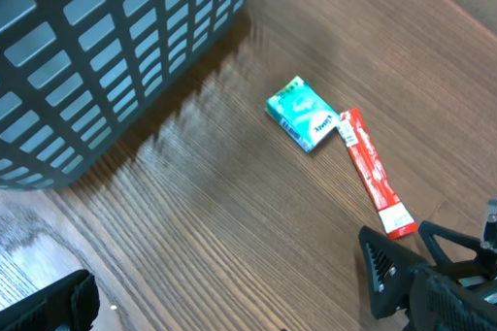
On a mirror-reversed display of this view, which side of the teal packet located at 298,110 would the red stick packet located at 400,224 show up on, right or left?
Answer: Left.
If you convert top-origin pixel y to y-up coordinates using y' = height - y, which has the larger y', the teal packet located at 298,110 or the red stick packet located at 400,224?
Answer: The teal packet.
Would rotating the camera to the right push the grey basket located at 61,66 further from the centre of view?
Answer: Yes.
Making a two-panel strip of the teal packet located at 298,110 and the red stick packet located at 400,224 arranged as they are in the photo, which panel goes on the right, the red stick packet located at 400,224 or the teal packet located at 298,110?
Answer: The red stick packet.
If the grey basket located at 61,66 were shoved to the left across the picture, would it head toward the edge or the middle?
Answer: The edge.
